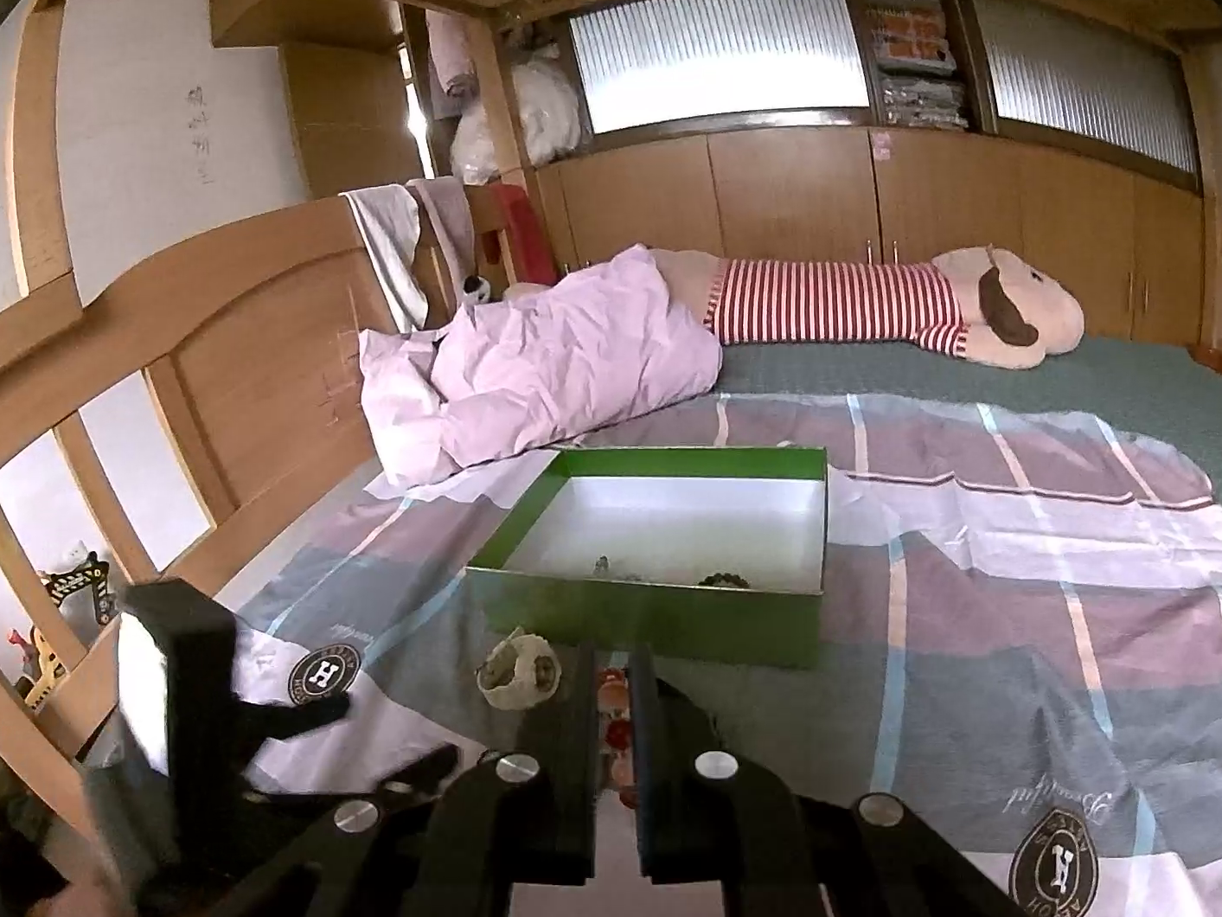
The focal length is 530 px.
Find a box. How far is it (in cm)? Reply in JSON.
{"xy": [674, 516], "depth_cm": 54.0}
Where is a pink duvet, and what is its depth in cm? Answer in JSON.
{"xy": [598, 349], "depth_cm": 73.7}
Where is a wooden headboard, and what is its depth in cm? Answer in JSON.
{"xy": [242, 322], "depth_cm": 53.8}
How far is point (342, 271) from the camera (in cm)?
68.8
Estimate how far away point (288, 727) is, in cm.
22.3
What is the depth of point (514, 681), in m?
0.359
